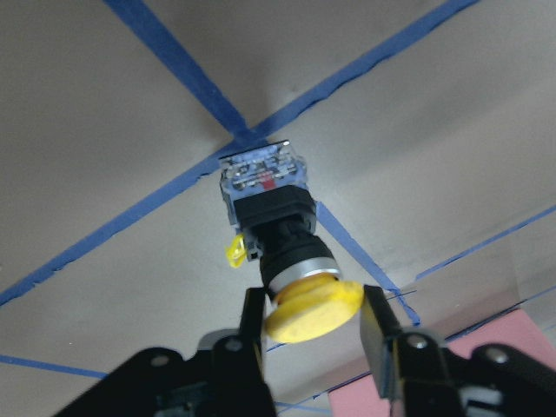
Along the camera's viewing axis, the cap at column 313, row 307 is 13.6 cm out.
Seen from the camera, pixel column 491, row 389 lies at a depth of 9.7 cm.
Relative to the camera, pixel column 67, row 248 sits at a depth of 21.6 cm.
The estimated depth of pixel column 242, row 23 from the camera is 15.1 cm.
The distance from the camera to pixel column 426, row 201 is 27.7 cm.
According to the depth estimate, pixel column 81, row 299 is 25.4 cm from the camera.
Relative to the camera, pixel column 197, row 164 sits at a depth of 19.6 cm.
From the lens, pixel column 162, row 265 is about 25.1 cm away.
